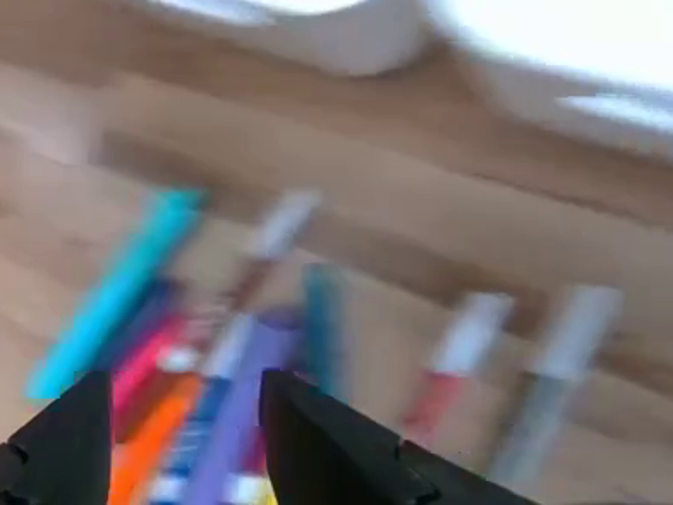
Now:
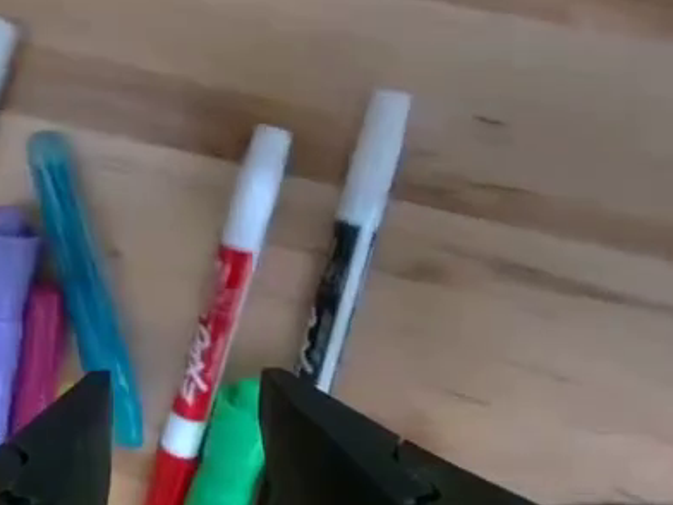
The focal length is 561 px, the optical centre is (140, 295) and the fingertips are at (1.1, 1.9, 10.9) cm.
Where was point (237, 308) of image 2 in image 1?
[434, 414]
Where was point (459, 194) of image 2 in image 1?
[653, 375]
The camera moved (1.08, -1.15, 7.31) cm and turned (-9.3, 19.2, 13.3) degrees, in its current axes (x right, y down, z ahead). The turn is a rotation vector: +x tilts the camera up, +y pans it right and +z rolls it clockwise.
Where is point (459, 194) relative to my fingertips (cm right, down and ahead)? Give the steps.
Same point in image 1: (653, 375)
Lens distortion: small
With the camera's turn undone = (653, 375) rotated by (9.3, -19.2, -13.3) degrees = (378, 199)
Shift in x = 378 − 459 = -81 px
Pixels from centre = 378 − 140 = 238 px
Depth = (focal length × move right − pixels from centre × move ahead) / shift = (561 × 1.08 − 238 × 7.31) / (-81) = (605.88 − 1739.78) / (-81) = -1133.9 / (-81) = 14.0 cm
Right of the camera = (x − centre x) × depth / focal length = (459 − 140) × 14.0 / 561 = 8.0 cm
Down from the camera = (y − centre y) × depth / focal length = (194 − 295) × 14.0 / 561 = -2.5 cm
Offset = (right, down, depth) − fingertips = (8.0, -2.5, 14.0) − (1.1, 1.9, 10.9) = (6.9, -4.4, 3.1) cm
Between the fingers? no
